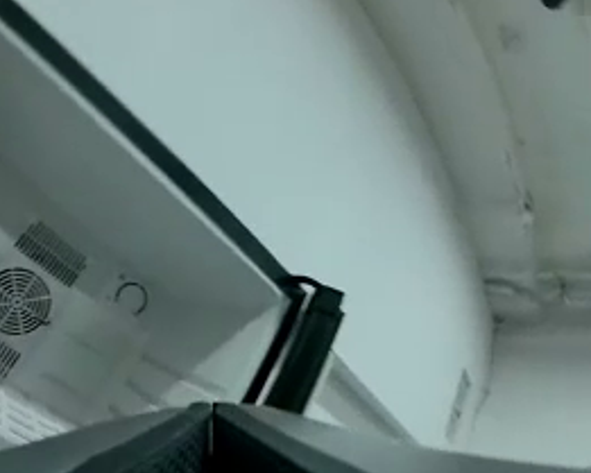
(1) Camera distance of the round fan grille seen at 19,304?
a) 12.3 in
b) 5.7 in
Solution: a) 12.3 in
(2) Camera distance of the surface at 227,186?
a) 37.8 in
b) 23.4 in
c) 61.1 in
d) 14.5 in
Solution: a) 37.8 in
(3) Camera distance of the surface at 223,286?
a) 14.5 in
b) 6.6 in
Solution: a) 14.5 in
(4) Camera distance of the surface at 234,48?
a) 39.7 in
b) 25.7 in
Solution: a) 39.7 in
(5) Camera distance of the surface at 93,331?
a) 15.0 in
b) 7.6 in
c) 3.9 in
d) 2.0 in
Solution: a) 15.0 in
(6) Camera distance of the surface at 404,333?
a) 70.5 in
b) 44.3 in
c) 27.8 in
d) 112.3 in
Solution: a) 70.5 in
